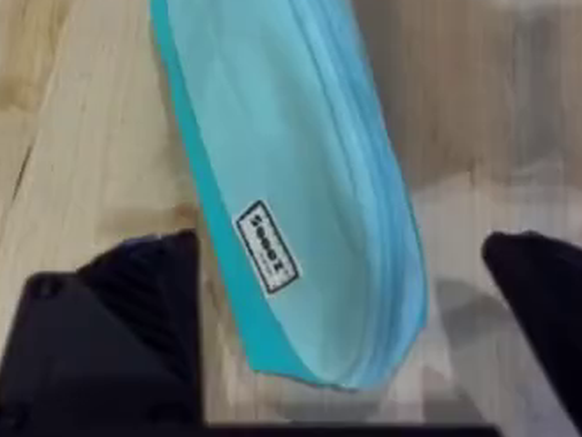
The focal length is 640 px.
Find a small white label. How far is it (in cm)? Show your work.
Pixel: (276, 266)
Opposite edges: (248, 212), (285, 286)
Size in pixels = sqrt((285 - 248)^2 + (286 - 212)^2) = 83 px
True size: about 3.0 cm
Distance = focal length * true size / size in pixels = 640 * 3.0 / 83 = 23.1 cm
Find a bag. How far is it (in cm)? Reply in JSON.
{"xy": [296, 172], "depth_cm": 21.1}
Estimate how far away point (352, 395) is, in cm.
25.7
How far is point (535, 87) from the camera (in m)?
0.30
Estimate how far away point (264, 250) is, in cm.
23.0
